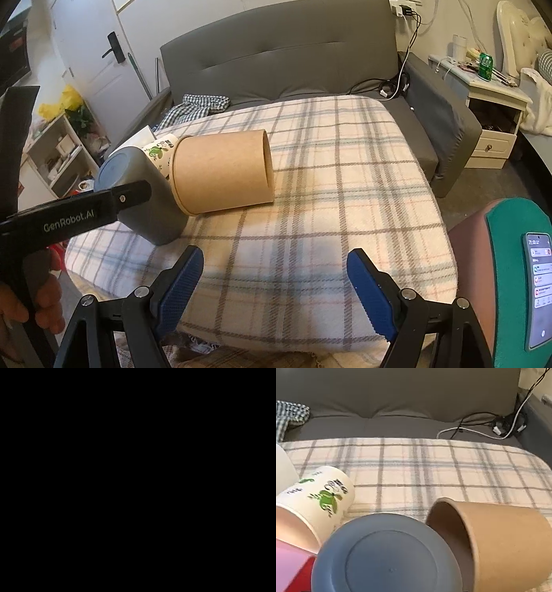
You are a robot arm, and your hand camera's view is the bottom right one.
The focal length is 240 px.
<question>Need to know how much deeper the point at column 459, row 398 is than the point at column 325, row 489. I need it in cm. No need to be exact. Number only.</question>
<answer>71</answer>
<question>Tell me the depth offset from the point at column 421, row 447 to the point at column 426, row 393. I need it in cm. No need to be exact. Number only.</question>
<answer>52</answer>
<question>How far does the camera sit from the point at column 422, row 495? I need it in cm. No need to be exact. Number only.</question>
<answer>29</answer>
